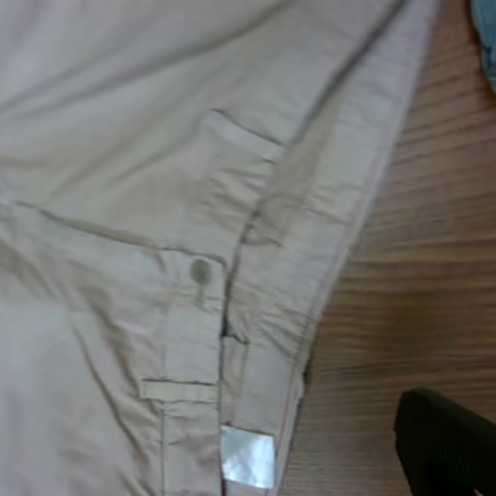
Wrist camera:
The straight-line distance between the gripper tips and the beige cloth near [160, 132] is 266 mm.
